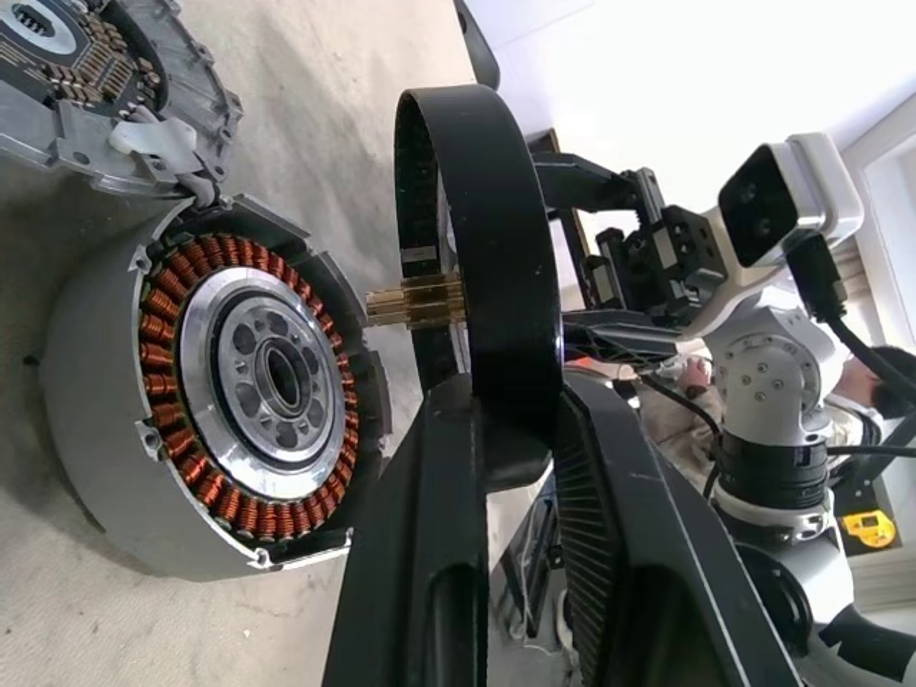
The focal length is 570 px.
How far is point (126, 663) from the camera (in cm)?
11.2
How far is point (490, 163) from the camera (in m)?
0.09
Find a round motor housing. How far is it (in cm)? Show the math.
Pixel: (218, 390)
Endpoints: (158, 220), (271, 568)
Size in pixels = sqrt((271 - 158)**2 + (568 - 220)**2) = 366 px
True size ~ 7.9 cm
Distance = focal length * true size / size in pixels = 570 * 7.9 / 366 = 12.3 cm
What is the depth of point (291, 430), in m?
0.14
